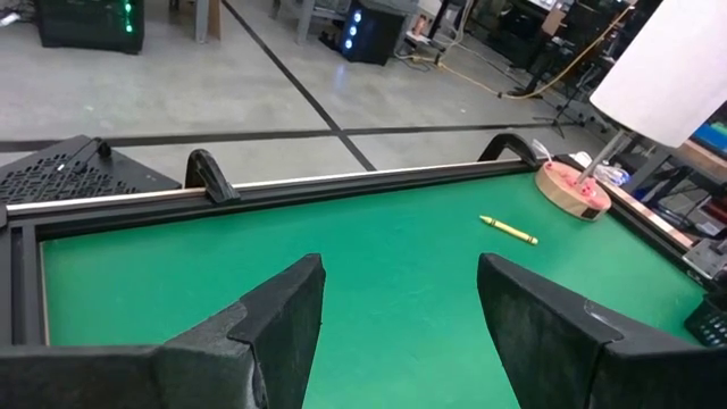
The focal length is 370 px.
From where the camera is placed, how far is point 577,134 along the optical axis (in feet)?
8.792

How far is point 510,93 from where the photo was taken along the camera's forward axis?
2659 millimetres

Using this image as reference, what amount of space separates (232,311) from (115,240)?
26.1 centimetres

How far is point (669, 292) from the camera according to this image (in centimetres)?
52.6

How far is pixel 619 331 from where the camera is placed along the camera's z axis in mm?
61

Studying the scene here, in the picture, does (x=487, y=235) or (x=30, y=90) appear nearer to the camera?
(x=487, y=235)

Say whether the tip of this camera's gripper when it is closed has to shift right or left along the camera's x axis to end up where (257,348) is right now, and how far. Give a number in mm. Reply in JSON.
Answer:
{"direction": "left", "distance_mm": 28}

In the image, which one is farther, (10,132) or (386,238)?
(10,132)

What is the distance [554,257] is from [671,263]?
0.910 feet

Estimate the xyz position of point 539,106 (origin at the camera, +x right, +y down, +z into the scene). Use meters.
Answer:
(1.283, -0.750, 2.728)

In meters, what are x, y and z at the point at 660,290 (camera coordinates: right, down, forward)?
(0.422, 0.120, 0.523)

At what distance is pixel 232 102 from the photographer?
1.420 m

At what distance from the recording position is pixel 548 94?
2.680 meters

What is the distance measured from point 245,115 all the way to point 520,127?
5.829ft

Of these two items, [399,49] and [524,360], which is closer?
[524,360]

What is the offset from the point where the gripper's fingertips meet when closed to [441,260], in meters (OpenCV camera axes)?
(0.070, 0.039, 0.287)

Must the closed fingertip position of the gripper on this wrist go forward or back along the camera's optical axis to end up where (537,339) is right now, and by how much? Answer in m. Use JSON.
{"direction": "back", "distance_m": 0.035}

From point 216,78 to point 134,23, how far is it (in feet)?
1.066

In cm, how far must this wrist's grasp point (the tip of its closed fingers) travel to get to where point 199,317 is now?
20.0

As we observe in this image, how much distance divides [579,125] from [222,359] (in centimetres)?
324.0

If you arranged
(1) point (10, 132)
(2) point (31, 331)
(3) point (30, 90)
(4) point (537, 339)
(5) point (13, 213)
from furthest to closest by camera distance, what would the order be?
1. (3) point (30, 90)
2. (1) point (10, 132)
3. (5) point (13, 213)
4. (2) point (31, 331)
5. (4) point (537, 339)

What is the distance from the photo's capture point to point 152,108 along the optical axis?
1.232 meters

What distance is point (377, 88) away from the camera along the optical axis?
2000mm

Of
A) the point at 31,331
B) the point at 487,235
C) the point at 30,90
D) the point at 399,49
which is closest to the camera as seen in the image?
the point at 31,331

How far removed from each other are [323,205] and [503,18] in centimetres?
309.3

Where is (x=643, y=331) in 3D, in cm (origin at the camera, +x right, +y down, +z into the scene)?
(4.7, 2.1, 6.1)

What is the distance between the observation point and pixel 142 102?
48.48 inches
